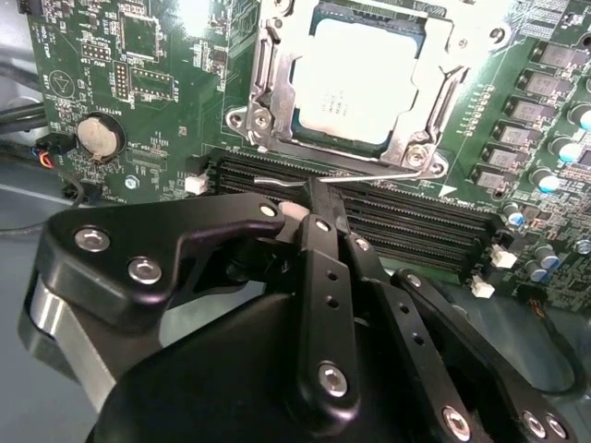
> what is distance of pixel (x=367, y=86) to the camera
Measure in cm. Format: JSON
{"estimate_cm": 14.5}
> Straight-line distance, pixel (x=421, y=246) to pixel (x=535, y=222)? Measure in cm. Format: JSON
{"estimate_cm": 5.4}
> Do you think pixel (x=102, y=162) or pixel (x=304, y=341) is closer to the camera? Format: JSON
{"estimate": "pixel (x=304, y=341)"}
> What's the distance to pixel (x=421, y=246) from the camera position? Measure in cm. Format: JSON
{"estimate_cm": 18.8}
> Could you work out the distance between pixel (x=102, y=162) and pixel (x=544, y=386)? Measure in cm. Format: JSON
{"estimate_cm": 23.0}
> Please determine how far apart pixel (x=304, y=341) and pixel (x=394, y=23) are. Measure in cm. Format: JSON
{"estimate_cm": 12.2}
